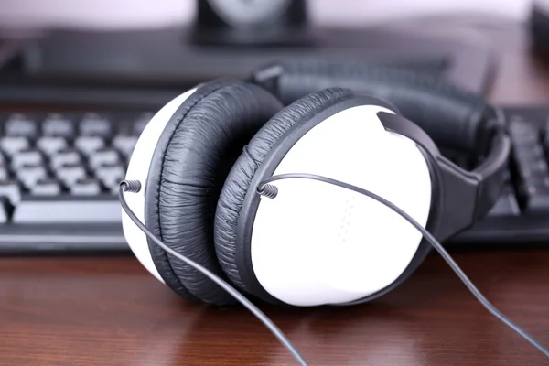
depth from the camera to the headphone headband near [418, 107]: 694 millimeters.
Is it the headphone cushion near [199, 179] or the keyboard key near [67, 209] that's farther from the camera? The keyboard key.
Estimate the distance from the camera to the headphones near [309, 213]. 531 millimeters.
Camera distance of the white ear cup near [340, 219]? 540 millimeters.
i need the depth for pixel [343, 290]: 552 millimeters.
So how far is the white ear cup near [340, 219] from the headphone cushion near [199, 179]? 65 millimeters.
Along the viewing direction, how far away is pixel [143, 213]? 540 millimeters.
